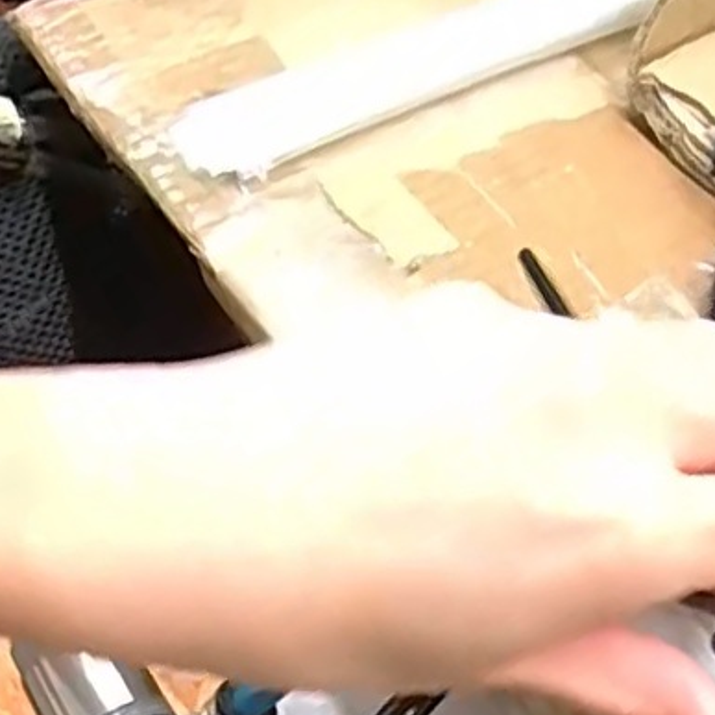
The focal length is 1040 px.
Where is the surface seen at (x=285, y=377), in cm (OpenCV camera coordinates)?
(-1.2, 0.4, 17.5)

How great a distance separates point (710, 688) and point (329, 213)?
0.18 metres

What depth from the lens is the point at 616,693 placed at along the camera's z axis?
0.571ft

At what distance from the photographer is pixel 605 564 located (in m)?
0.15

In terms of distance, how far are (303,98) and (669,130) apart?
0.370 ft

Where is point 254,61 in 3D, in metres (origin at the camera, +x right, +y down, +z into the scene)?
(-0.034, -0.097, 0.350)

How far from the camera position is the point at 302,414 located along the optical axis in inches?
6.73

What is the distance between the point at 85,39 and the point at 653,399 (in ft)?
0.84

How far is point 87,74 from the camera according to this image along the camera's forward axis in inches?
13.29

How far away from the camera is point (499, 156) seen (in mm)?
323

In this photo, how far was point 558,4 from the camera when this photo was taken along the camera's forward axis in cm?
35.7

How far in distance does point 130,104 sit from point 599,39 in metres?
0.16

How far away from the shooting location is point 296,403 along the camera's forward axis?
0.565 feet

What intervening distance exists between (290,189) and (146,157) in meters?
0.05

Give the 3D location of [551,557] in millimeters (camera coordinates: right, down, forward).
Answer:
(29, 30, 152)

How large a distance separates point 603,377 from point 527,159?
174mm

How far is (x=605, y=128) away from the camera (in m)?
0.33

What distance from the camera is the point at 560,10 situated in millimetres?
355
